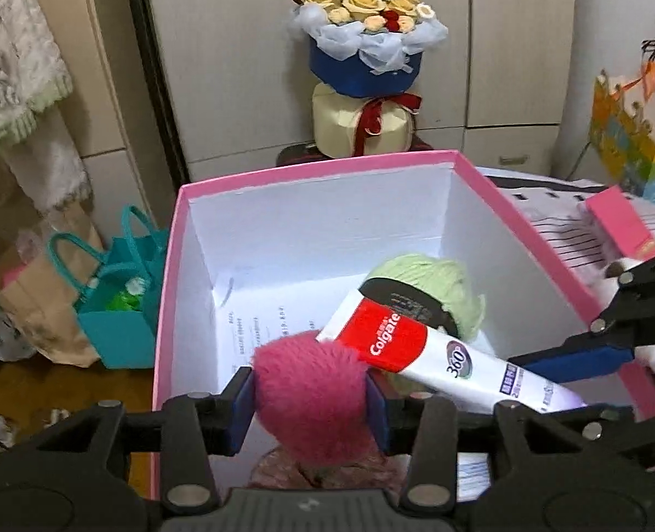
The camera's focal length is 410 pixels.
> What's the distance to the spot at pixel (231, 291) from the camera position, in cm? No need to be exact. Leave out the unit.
33
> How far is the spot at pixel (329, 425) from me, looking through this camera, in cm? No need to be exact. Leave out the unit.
14
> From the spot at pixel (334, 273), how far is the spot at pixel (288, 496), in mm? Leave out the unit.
284
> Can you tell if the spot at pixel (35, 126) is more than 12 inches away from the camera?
yes
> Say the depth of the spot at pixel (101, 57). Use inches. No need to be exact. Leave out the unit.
31
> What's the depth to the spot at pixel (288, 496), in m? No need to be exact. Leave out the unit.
0.06
